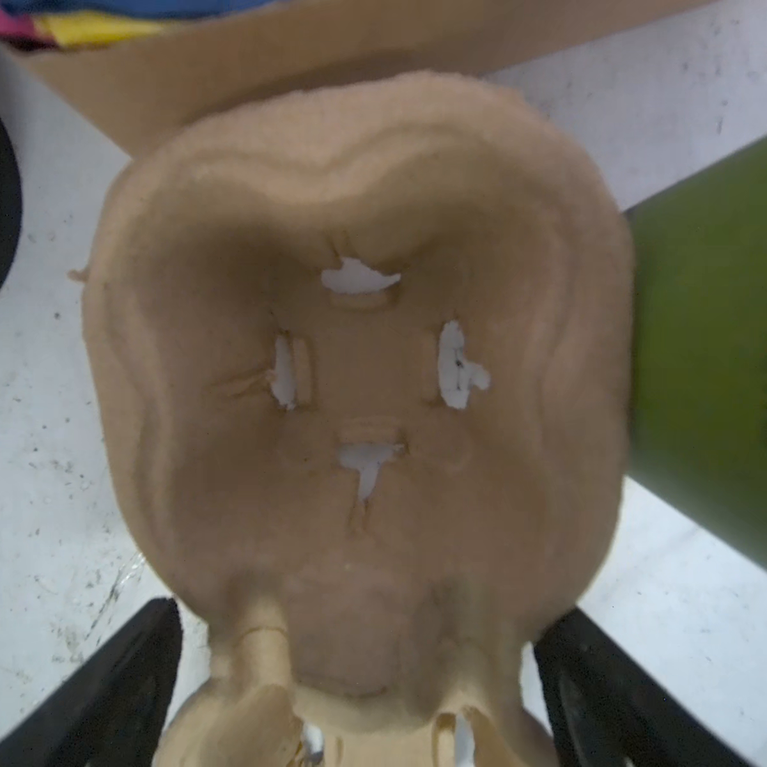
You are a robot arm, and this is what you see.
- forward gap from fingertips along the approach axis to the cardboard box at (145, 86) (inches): 1.3
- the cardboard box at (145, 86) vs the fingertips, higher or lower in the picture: higher
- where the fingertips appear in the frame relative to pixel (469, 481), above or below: below
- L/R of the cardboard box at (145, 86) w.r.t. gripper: left
